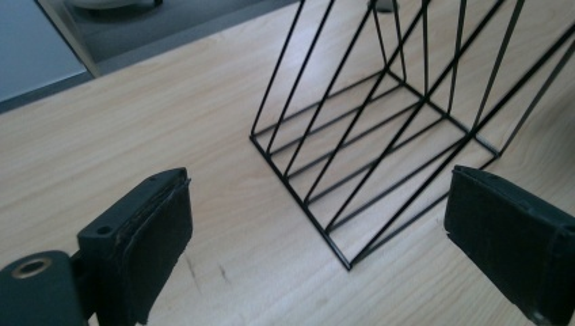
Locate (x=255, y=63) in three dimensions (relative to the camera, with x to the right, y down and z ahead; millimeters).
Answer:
(-41, -127, 373)

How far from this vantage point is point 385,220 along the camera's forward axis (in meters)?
0.253

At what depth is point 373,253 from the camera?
0.777ft

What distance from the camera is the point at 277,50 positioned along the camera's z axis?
386 mm

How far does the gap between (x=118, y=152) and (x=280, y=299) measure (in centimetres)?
21.6

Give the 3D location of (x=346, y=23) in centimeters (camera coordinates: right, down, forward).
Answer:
(8.3, -19.9, 41.8)

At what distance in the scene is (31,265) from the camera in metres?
0.056

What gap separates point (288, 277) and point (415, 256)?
0.339 ft

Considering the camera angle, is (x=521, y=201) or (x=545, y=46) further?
(x=545, y=46)

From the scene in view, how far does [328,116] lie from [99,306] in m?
0.283

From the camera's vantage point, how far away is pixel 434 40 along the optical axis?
394 mm

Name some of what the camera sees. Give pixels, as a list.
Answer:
- wire rack (393,128)

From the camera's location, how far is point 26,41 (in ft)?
3.339

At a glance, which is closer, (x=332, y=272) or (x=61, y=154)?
(x=332, y=272)

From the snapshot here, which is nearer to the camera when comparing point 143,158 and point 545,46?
point 143,158

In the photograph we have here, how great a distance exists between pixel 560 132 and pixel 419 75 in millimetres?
152

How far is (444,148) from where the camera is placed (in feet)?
0.961

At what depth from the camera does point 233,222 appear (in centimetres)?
25.5
